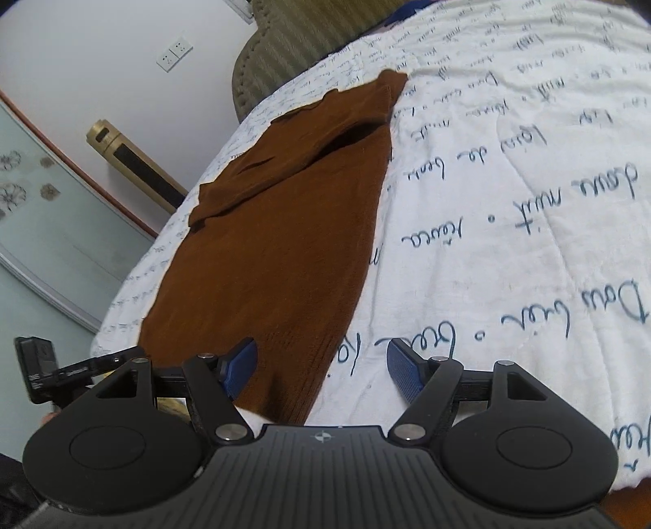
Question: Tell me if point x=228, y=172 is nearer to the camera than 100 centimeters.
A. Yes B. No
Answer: A. Yes

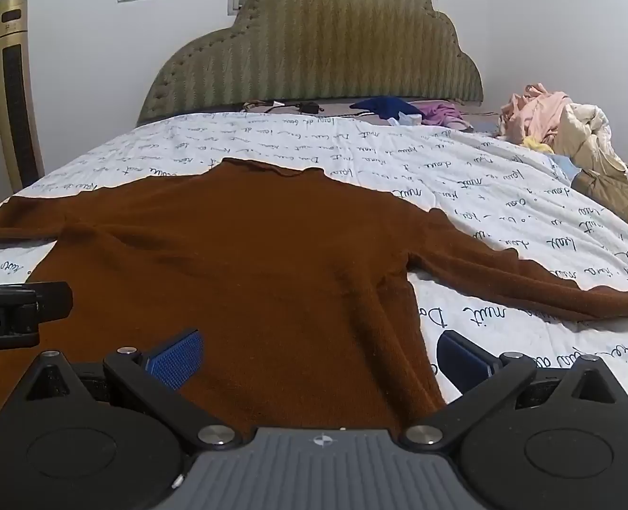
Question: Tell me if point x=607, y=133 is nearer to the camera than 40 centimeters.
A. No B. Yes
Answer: A. No

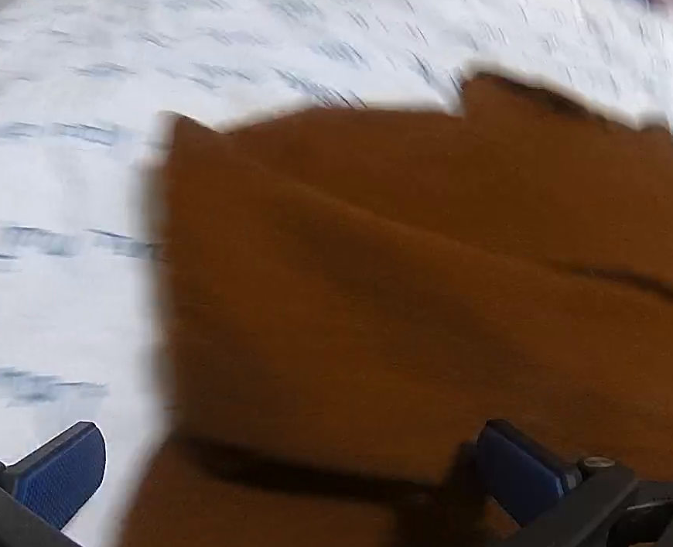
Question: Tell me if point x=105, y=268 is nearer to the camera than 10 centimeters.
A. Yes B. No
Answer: B. No

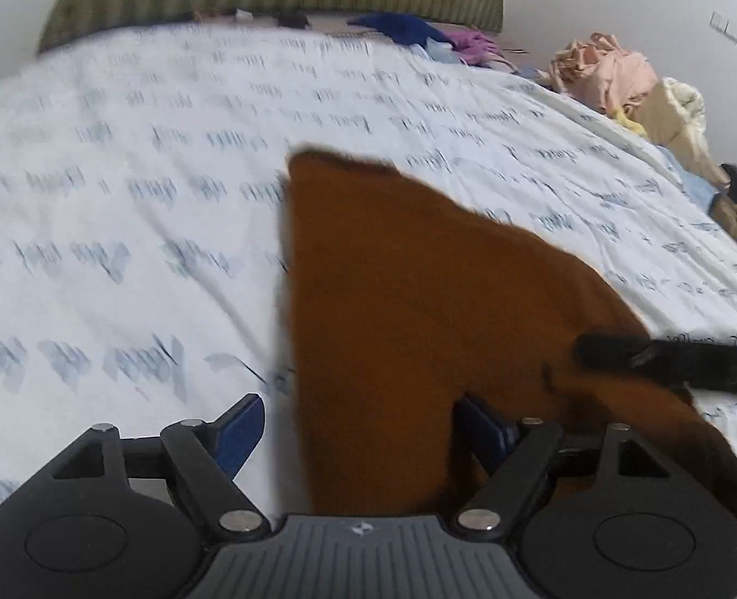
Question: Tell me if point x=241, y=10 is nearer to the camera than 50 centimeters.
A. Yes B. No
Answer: B. No

